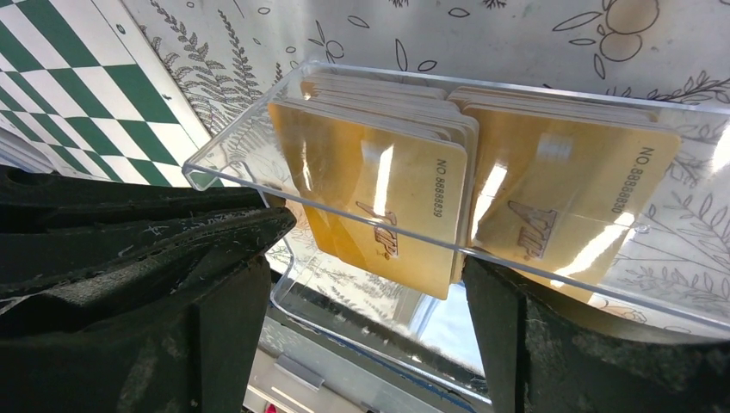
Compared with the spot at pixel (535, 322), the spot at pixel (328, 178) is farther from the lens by 45 mm.
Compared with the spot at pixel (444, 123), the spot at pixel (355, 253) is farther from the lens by 61 mm.
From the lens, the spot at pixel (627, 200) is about 105 mm away.
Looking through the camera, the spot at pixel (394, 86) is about 123 mm away.
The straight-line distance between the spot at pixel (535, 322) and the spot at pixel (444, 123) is 57 mm.
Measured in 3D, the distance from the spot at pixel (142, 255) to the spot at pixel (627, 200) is 141 mm.
